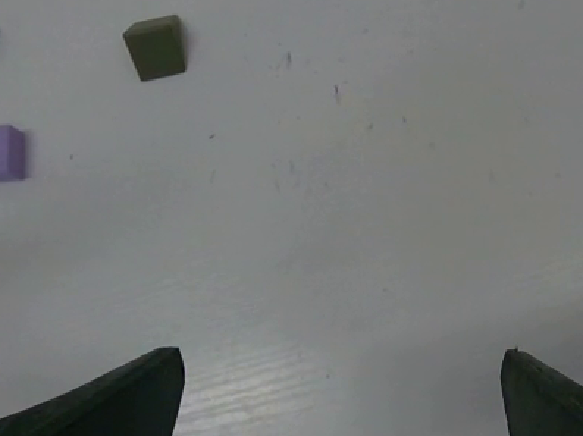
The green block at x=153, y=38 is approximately 0.033 metres in width.
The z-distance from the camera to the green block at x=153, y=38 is 0.336 metres.
